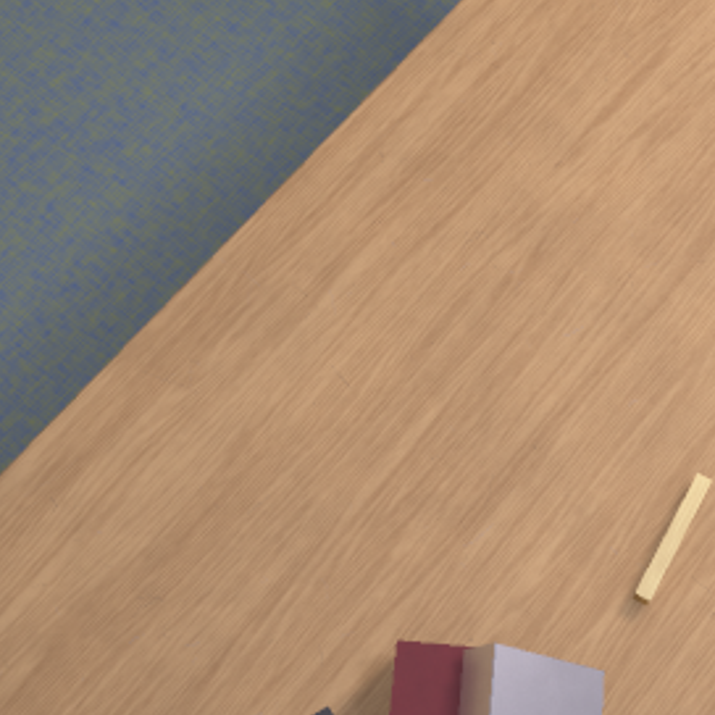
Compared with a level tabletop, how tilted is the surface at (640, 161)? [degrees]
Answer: 0 deg
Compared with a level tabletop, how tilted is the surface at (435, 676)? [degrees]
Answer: 0 deg
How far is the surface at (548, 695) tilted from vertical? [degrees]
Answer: 56 deg
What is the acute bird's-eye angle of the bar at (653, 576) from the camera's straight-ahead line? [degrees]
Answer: 34 deg
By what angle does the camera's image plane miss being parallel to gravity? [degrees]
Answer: 66 deg
